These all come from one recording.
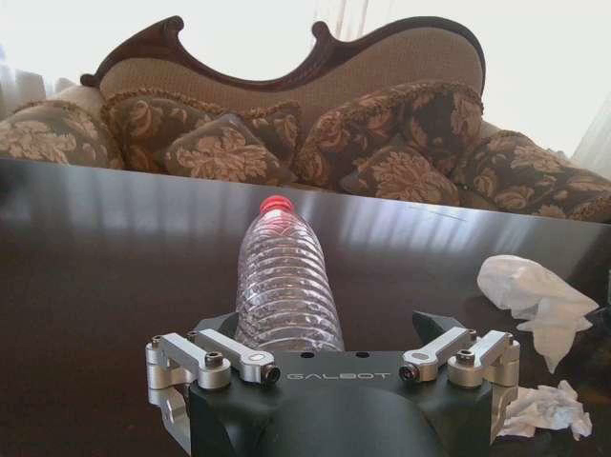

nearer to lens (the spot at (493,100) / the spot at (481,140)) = spot at (481,140)
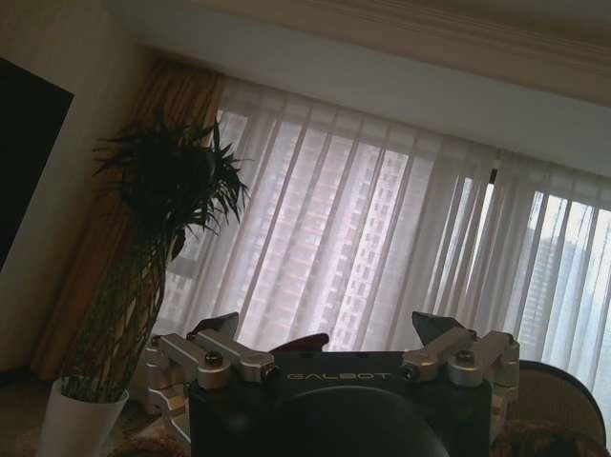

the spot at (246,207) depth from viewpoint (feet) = 8.5
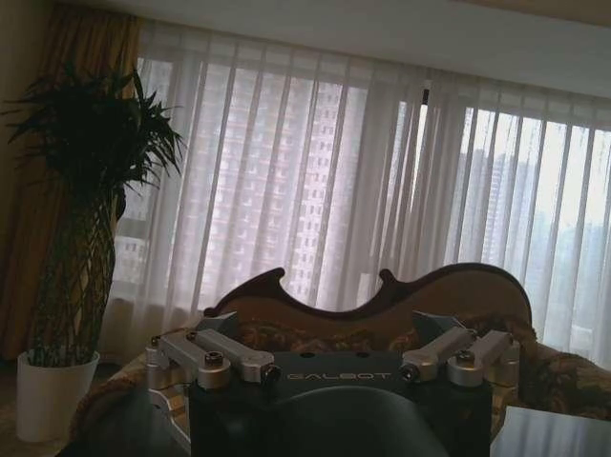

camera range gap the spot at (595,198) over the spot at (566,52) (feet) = 2.2
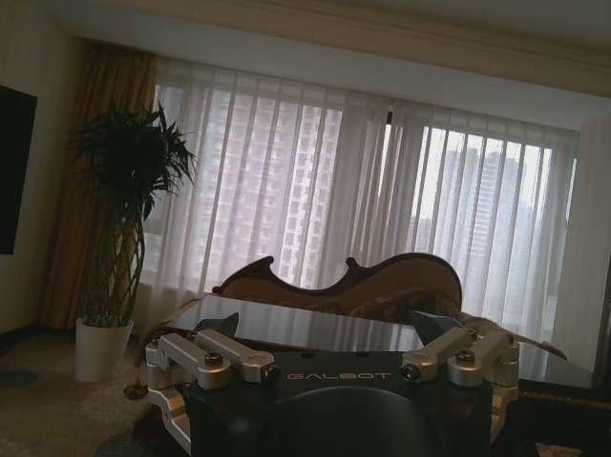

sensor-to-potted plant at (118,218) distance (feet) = 7.8
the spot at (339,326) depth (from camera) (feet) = 3.8
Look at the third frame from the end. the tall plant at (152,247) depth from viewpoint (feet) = 6.1
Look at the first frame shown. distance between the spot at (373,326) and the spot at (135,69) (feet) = 4.9
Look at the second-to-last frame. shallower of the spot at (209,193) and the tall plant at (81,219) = tall plant at (81,219)
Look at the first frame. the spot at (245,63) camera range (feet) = 6.7
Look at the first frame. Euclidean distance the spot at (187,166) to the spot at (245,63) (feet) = 3.6
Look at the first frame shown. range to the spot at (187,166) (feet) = 4.0
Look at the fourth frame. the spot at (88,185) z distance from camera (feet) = 9.5
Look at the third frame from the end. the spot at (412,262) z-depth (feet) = 8.1
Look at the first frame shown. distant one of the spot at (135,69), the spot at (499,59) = spot at (499,59)
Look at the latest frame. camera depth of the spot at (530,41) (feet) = 7.5
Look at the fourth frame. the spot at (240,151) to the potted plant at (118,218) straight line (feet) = 3.7
